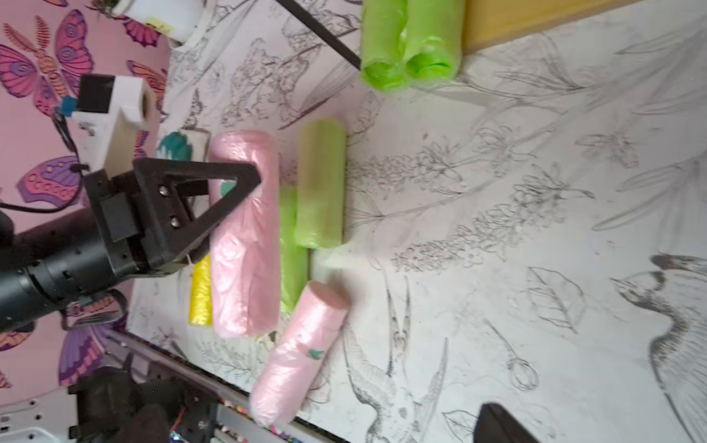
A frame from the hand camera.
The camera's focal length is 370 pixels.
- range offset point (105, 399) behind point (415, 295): 9 cm
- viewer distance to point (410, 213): 38 cm
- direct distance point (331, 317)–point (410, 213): 12 cm
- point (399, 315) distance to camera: 37 cm
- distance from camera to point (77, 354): 70 cm
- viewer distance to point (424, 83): 38 cm
